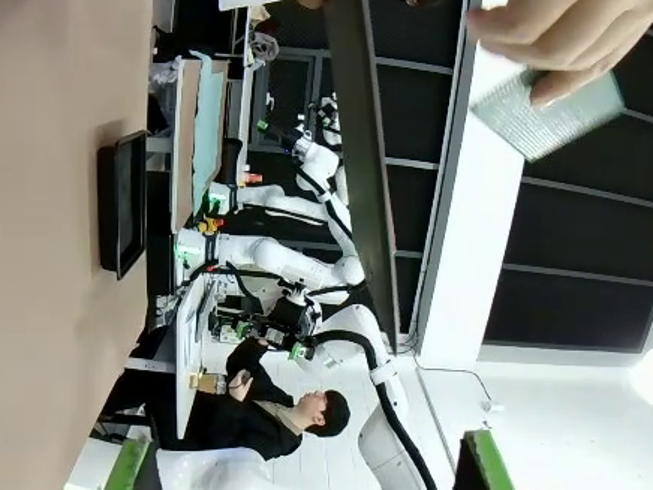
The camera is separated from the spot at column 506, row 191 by 4.87 m.
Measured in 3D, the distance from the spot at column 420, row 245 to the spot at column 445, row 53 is 1.89 m.
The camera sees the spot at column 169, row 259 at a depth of 1.85 m.
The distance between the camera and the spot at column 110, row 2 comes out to 0.60 m.
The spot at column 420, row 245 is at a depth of 5.37 m.
